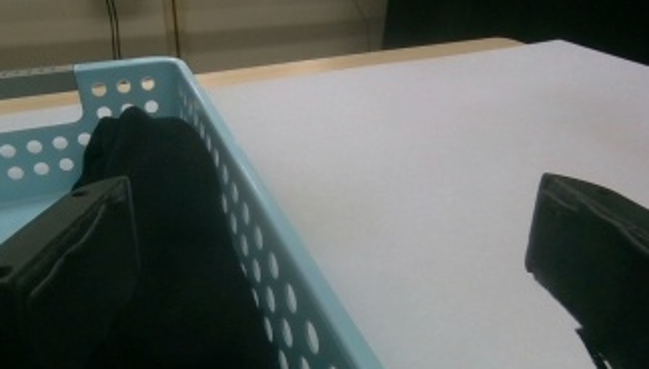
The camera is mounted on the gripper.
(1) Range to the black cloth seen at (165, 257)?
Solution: 164 mm
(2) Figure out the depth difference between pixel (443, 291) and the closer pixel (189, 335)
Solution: 99 mm
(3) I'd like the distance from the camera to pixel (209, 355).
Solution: 138 mm
